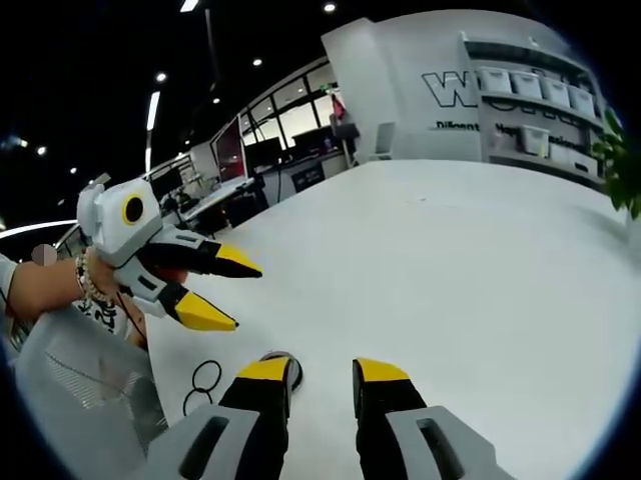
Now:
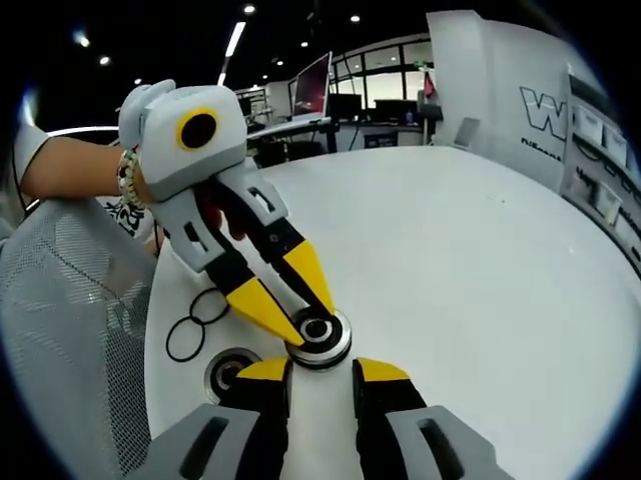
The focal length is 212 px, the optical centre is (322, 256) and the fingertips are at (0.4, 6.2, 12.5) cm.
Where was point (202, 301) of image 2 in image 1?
[200, 373]
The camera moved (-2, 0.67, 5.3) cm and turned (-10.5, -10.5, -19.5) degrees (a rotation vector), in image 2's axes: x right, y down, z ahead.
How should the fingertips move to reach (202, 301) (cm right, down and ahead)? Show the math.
Same point in image 1: (200, 373)
Lens distortion: too large to triangulate
Depth by eye ~ 17.2 cm
Right of the camera ~ -11.2 cm
Down from the camera ~ 4.2 cm
From the fingertips = (right, down, depth) - fingertips = (-11.2, 4.2, 17.2) - (0.4, 6.2, 12.5) = (-11.6, -2.0, 4.7) cm
Between the fingers? no
